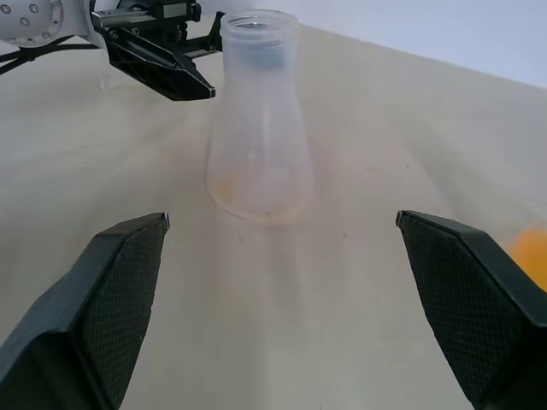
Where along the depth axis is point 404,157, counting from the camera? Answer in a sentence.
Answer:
Point 404,157 has a depth from the camera of 332mm.
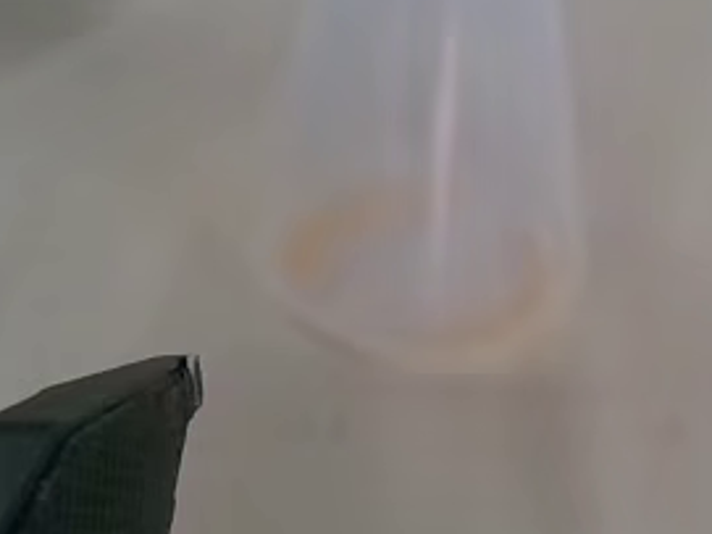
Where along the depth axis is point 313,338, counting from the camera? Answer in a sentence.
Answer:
Point 313,338 has a depth from the camera of 253mm.
